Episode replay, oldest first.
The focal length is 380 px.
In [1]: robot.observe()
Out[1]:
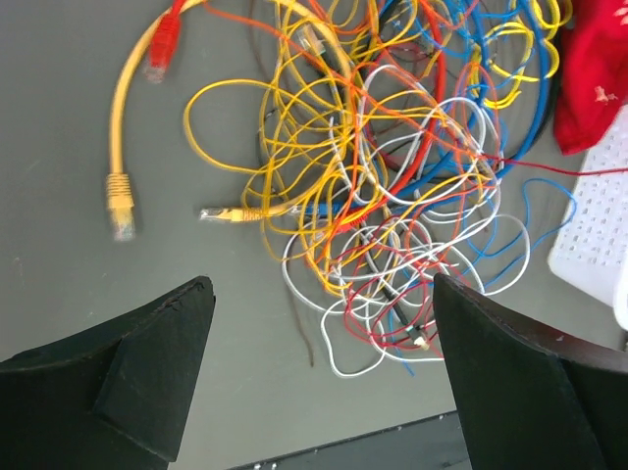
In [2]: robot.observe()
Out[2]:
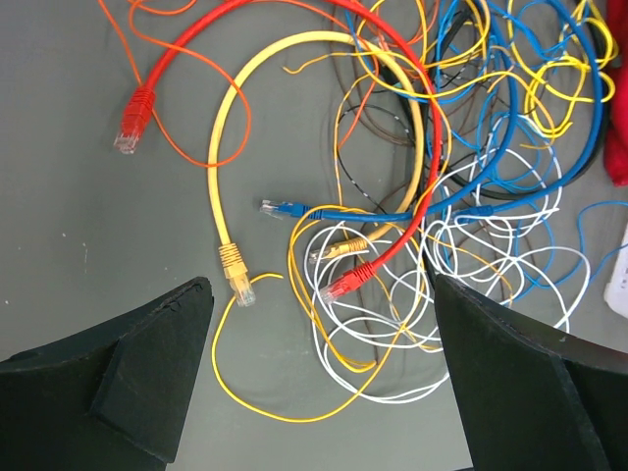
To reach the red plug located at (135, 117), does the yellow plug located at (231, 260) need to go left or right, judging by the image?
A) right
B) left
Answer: B)
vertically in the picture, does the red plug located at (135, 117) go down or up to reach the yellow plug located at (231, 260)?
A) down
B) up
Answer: A)
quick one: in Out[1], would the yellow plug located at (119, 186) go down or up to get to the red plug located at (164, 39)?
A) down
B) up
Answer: B)
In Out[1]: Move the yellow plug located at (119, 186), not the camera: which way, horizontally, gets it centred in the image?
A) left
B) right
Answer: B)
